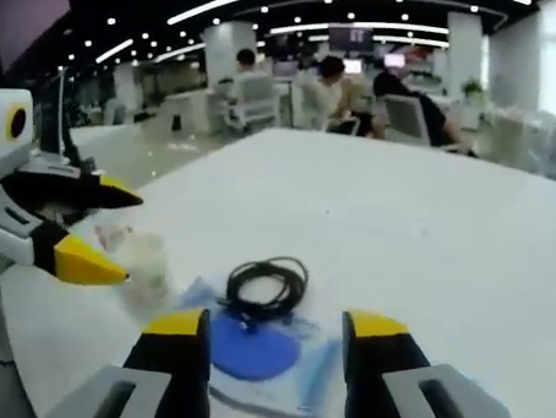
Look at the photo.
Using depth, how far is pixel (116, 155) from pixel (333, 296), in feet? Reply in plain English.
From pixel (116, 155) to pixel (333, 296) it is 7 ft.
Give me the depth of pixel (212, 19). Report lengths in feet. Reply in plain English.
The range from the camera to pixel (212, 19) is 14 ft.
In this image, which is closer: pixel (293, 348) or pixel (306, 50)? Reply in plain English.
Weighing pixel (293, 348) against pixel (306, 50) for camera distance, the nearer is pixel (293, 348).
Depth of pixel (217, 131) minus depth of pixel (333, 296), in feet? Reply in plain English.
The additional distance from the camera to pixel (217, 131), beyond pixel (333, 296), is 12 ft.
